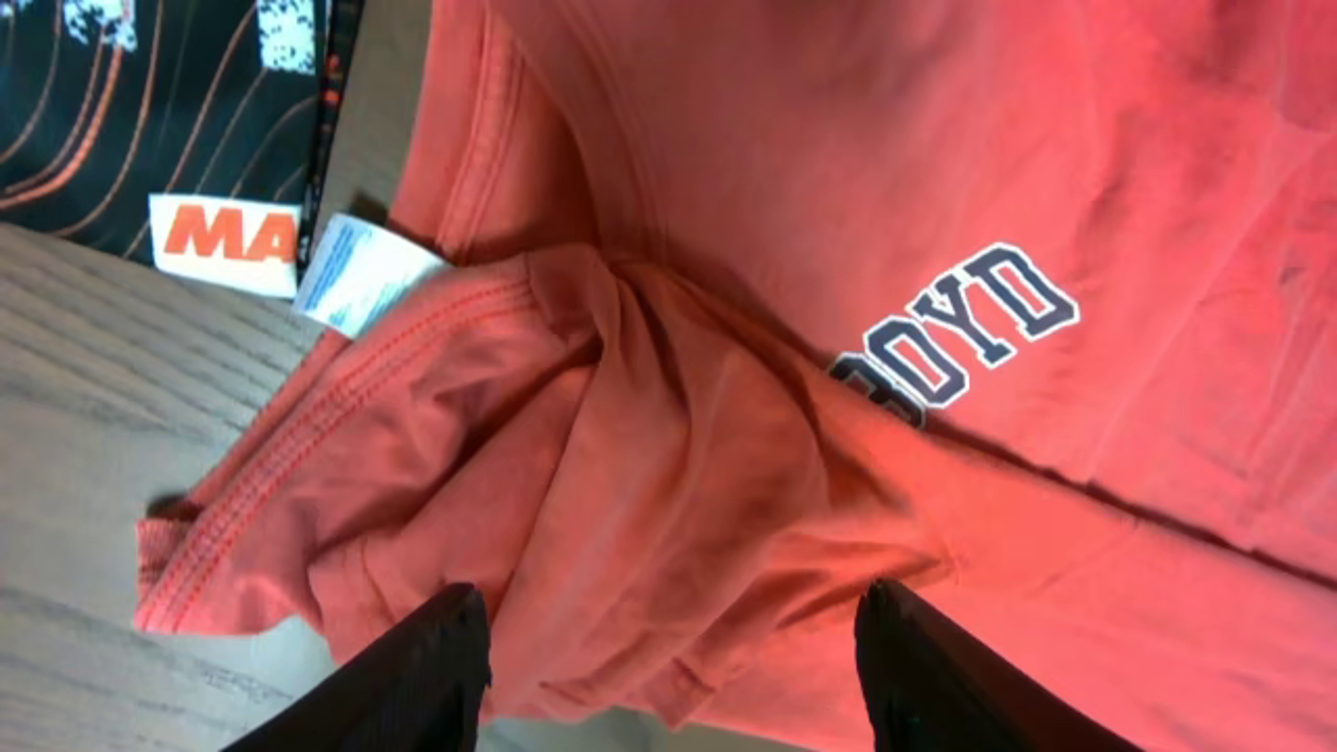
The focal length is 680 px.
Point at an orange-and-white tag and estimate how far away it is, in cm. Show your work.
Location: (224, 239)
Opposite edges: (218, 282), (227, 199)
Span in the image = √((227 − 218)² + (282 − 199)²) = 83 px
Physical span ≈ 2.1 cm
Depth = focal length × physical span / span in the image = 680 × 2.1 / 83 = 17.2 cm
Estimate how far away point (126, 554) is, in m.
0.193
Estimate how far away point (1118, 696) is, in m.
0.307
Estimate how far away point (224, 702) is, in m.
0.211
